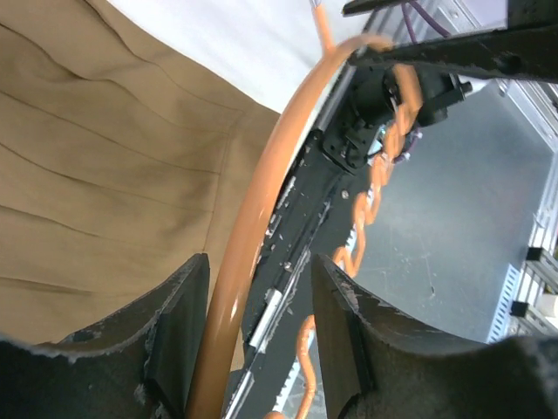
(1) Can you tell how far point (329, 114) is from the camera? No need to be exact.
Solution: Somewhere near 20 in.
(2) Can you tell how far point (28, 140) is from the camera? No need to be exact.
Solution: Somewhere near 12 in.
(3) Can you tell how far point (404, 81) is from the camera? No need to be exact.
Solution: Somewhere near 16 in.
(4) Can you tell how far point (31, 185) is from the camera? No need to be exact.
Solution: Somewhere near 12 in.
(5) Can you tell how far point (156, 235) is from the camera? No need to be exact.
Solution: Somewhere near 14 in.
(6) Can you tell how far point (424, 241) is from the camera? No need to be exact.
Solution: Somewhere near 23 in.
